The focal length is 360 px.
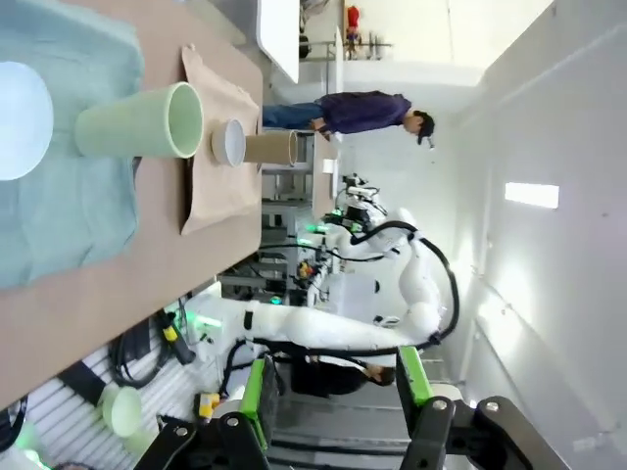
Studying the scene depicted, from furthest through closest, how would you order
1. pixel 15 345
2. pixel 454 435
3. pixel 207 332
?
1. pixel 207 332
2. pixel 15 345
3. pixel 454 435

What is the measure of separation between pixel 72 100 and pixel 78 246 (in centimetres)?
19.7

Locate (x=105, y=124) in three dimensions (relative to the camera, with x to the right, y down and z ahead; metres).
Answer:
(-0.237, -0.137, 0.353)

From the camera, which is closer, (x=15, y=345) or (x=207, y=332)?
(x=15, y=345)

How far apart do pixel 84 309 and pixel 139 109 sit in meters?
0.318

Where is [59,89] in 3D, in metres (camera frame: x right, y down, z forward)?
(-0.316, -0.194, 0.342)

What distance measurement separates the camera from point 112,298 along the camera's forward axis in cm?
52.2

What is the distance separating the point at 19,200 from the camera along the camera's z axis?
12.38 inches

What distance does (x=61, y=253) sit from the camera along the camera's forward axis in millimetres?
384

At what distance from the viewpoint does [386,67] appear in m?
3.994

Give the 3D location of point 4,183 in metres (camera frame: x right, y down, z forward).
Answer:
(-0.340, -0.066, 0.288)

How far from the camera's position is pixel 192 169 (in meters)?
0.716

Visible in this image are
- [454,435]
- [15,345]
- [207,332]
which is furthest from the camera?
[207,332]

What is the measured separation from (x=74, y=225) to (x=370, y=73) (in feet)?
14.085

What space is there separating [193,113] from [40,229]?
0.795 ft

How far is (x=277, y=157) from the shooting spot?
908mm

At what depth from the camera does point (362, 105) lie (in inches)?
92.40

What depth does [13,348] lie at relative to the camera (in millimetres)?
321

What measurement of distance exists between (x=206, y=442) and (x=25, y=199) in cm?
40.0

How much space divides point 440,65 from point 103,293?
4586 mm

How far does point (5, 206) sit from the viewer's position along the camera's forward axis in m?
0.293
